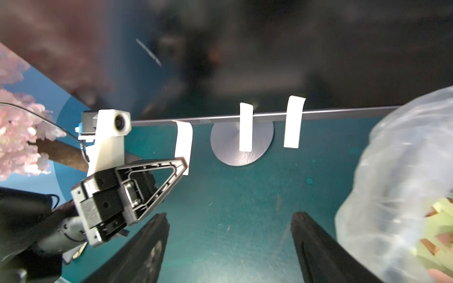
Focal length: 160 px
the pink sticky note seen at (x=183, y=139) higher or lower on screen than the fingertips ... higher
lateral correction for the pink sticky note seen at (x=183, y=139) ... left
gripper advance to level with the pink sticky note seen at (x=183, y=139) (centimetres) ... 12.5
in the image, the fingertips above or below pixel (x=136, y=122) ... below
